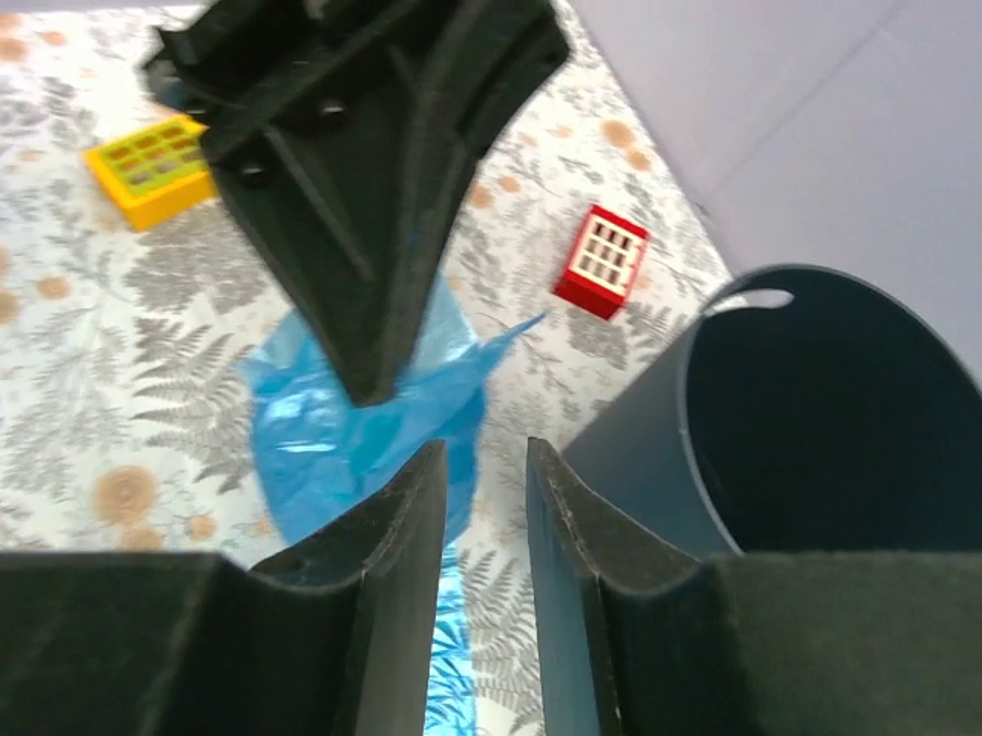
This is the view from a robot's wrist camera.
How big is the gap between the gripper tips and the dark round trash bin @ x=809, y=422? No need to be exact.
34 centimetres
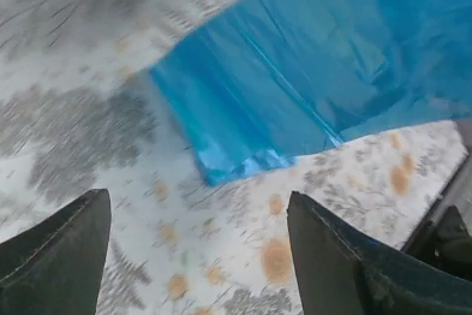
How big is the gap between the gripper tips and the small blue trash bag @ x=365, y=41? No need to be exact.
9 centimetres
